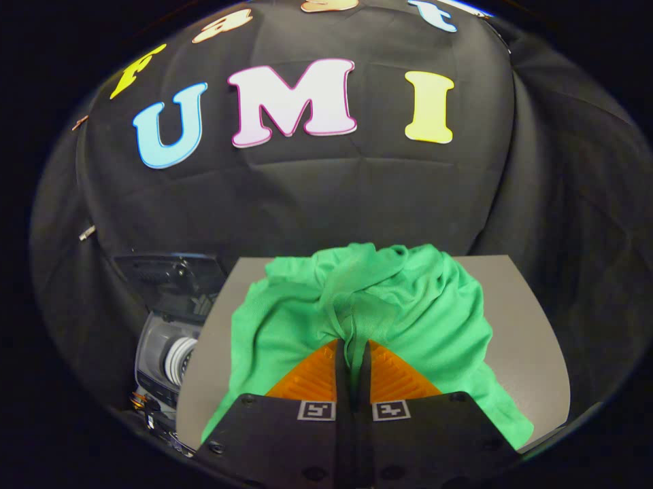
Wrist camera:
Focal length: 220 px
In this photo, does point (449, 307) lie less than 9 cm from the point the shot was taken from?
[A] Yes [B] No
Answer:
B
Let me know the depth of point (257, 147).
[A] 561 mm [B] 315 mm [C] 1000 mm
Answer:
A
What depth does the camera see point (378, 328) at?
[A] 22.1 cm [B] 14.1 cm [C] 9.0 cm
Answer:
B
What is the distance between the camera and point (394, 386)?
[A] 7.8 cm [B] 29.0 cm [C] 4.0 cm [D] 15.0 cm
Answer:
A
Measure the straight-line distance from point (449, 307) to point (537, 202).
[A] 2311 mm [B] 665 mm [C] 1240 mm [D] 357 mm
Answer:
B
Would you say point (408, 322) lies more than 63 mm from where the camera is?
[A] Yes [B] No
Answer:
A
